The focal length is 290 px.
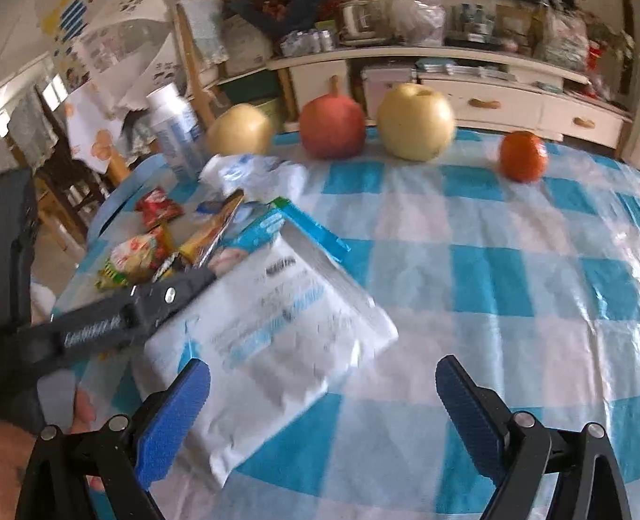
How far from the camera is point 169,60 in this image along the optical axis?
0.880 metres

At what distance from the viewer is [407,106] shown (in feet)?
0.758

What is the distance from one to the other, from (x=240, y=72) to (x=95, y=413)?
1.500 m

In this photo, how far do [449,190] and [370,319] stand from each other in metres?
0.150

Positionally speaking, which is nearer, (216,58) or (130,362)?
(130,362)

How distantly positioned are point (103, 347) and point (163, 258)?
13.8 centimetres

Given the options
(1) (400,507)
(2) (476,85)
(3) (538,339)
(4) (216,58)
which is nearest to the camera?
(1) (400,507)

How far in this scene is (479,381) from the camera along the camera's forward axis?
126 mm

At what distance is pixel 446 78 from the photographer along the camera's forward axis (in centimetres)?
93.3

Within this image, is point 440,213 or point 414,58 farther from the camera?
point 414,58

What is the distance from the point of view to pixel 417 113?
229 mm

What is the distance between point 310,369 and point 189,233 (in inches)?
7.80

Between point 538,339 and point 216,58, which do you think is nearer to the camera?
point 538,339

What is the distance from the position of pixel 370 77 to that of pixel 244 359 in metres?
1.206

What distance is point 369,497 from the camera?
100mm

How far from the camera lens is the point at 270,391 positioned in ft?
0.426

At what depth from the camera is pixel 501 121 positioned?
0.977 m

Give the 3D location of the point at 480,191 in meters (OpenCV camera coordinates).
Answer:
(0.140, -0.062, 0.223)

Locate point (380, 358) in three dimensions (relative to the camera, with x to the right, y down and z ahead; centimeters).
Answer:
(3.3, 5.3, 14.8)

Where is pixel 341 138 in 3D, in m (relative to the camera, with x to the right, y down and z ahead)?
(0.021, -0.122, 0.272)

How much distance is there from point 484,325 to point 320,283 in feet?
0.326

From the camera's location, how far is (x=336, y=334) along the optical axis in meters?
0.143

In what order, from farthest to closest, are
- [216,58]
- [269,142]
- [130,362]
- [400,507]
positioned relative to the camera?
[216,58], [269,142], [130,362], [400,507]
